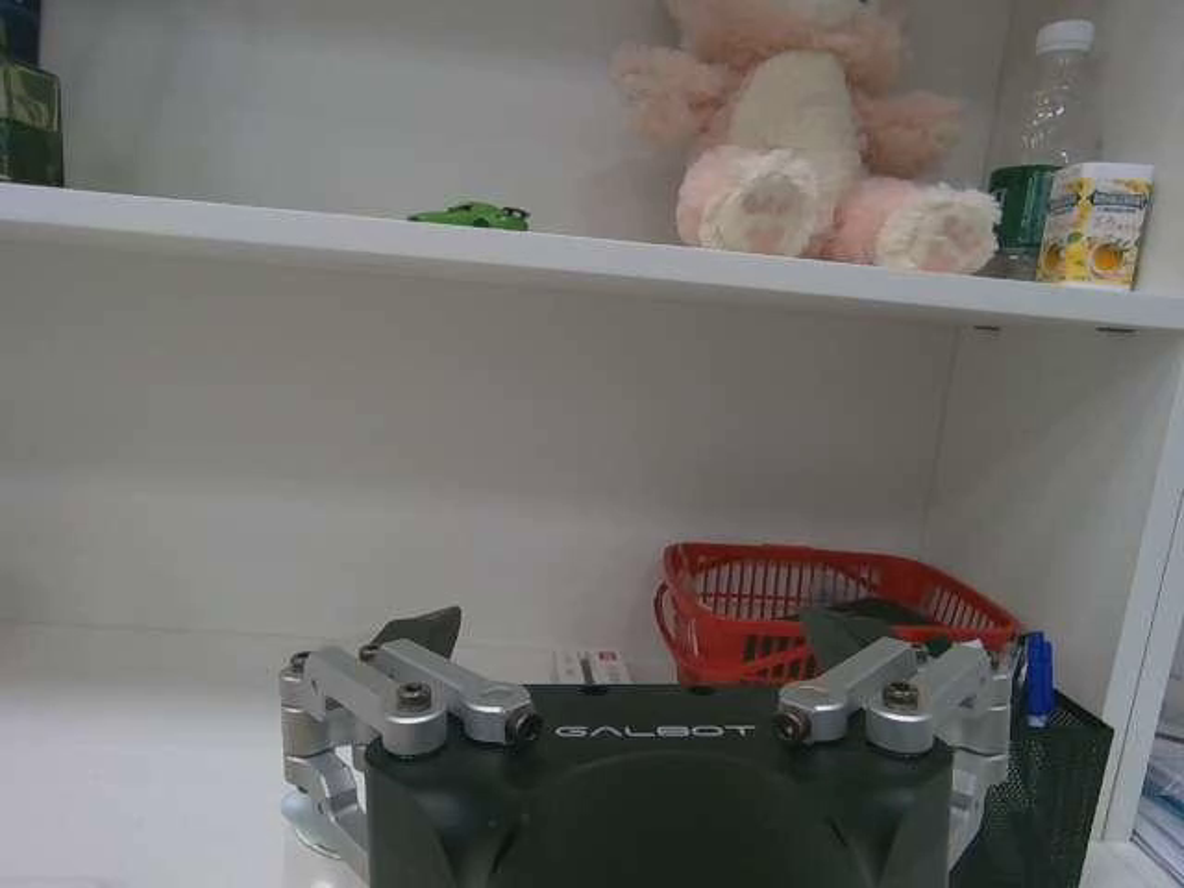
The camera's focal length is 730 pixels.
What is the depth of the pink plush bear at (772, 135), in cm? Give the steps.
True span ≈ 21.8 cm
Opposite edges: (648, 135), (955, 135)
Apparent span = 955 - 648 = 307 px
Depth = focal length × true span / apparent span = 730 × 21.8 / 307 = 51.8 cm
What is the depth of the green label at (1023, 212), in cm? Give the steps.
True span ≈ 5.3 cm
Opposite edges: (1023, 167), (1023, 246)
Apparent span = 246 - 167 = 79 px
Depth = focal length × true span / apparent span = 730 × 5.3 / 79 = 49.0 cm
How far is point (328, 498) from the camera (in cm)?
63.8
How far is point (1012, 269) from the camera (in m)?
0.505
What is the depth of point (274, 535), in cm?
64.1
